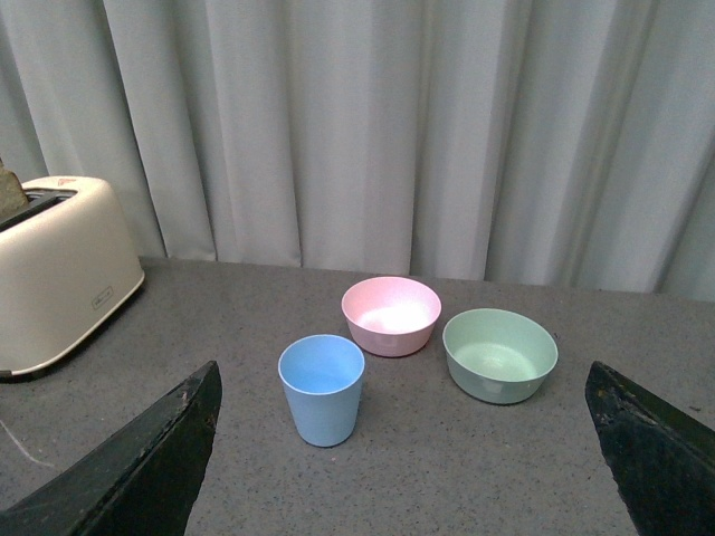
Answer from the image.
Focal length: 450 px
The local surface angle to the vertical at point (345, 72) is 1°.
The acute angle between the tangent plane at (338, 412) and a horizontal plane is 82°.
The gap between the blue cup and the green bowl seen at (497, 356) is 0.096 m.
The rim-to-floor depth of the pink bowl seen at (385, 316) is 0.044 m.
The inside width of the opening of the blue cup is 0.072 m.
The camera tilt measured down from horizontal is 30°.
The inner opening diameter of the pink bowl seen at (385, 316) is 0.114 m.
